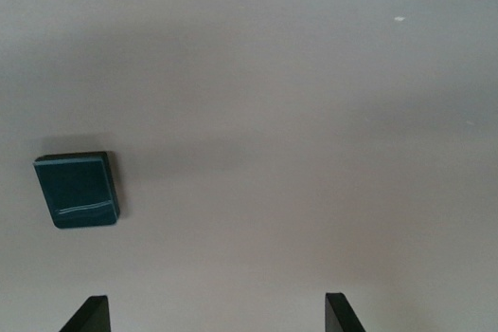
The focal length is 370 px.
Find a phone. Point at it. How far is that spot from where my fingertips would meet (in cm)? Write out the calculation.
Where the fingertips would meet: at (217, 301), depth ≈ 16.4 cm
Phone: at (77, 189), depth ≈ 37.8 cm
Ahead = object depth - fingertip depth = 37.8 - 16.4 = 21.4 cm
Right of the fingertips ≈ -16.0 cm
Down from the fingertips ≈ -3.7 cm
Distance = √(ahead² + right² + down²) = √(21.4² + (-16.0)² + (-3.7)²) = 27.0 cm
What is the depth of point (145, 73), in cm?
34.8
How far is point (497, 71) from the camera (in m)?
0.36
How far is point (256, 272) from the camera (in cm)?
45.9
